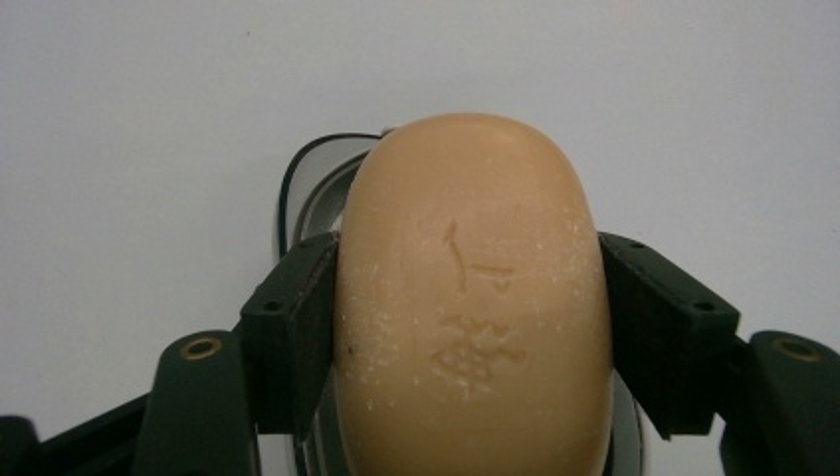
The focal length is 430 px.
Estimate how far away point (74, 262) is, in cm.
16.7
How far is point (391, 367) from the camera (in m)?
0.071
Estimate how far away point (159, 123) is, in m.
0.197
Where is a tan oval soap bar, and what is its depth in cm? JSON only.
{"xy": [474, 359], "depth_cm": 6.9}
